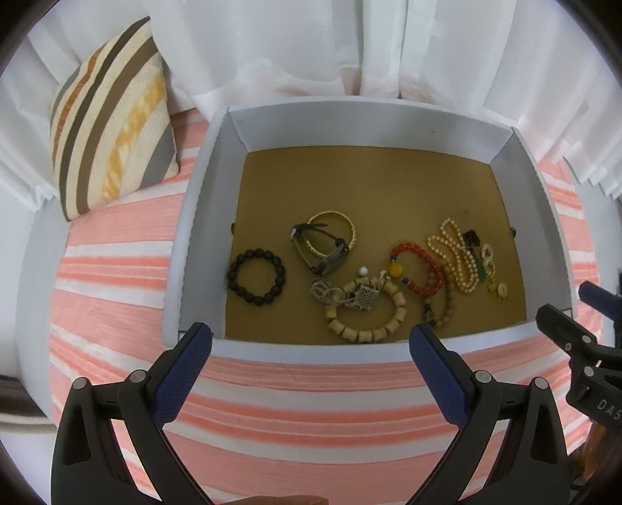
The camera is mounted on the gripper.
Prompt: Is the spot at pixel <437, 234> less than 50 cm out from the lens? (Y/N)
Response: Y

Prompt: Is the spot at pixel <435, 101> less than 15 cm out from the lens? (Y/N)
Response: N

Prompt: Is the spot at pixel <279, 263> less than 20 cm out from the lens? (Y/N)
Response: N

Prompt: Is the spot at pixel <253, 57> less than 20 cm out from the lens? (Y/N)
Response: N

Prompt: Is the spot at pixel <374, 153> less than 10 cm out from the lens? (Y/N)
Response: N

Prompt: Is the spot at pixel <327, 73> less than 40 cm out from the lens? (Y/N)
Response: Y

